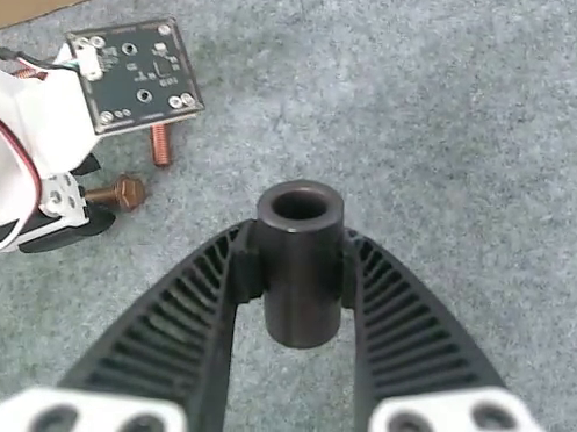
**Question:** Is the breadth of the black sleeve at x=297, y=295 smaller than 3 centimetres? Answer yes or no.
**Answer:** yes

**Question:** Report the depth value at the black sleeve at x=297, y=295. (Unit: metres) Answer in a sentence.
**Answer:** The black sleeve at x=297, y=295 appears at a camera distance of 0.124 metres.

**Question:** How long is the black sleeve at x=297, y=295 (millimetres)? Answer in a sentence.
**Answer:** The length of the black sleeve at x=297, y=295 is about 43 millimetres.

